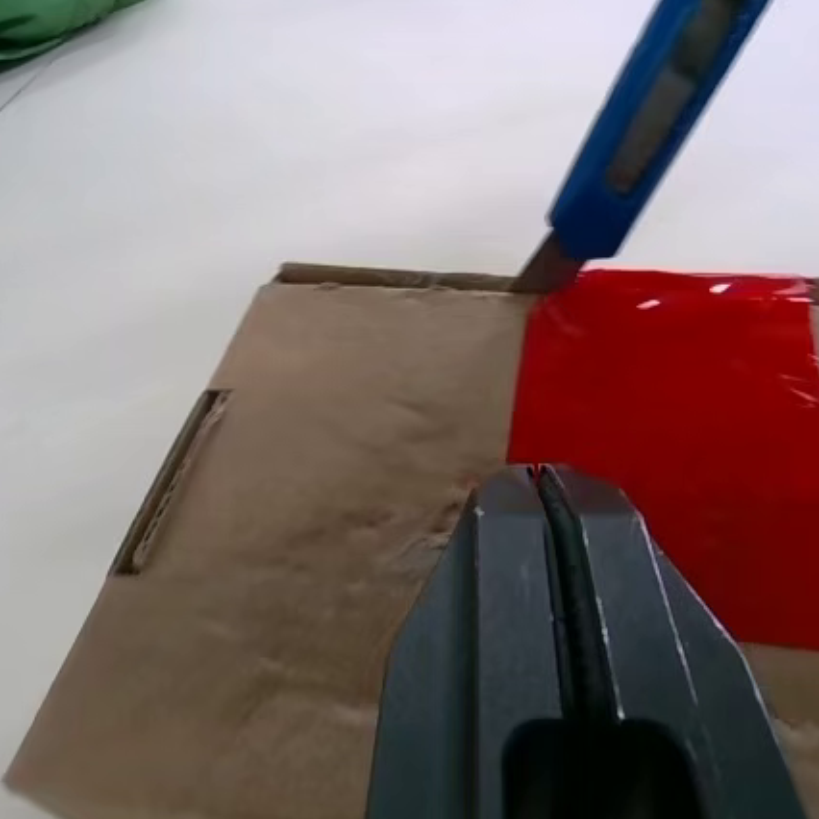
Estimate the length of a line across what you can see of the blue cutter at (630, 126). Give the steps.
Physical size ≈ 1.3 cm
Opposite edges: (602, 111), (674, 151)
Size in pixels = √((674 − 602)² + (151 − 111)²) = 82 px
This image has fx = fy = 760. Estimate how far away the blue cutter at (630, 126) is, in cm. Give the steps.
Depth = focal length × physical size / size in pixels = 760 × 1.3 / 82 = 12.0 cm
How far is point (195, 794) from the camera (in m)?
0.087
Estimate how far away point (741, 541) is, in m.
0.104
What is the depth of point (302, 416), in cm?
12.5
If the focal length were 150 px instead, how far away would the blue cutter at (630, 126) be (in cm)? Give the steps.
Depth = focal length × physical size / size in pixels = 150 × 1.3 / 82 = 2.4 cm
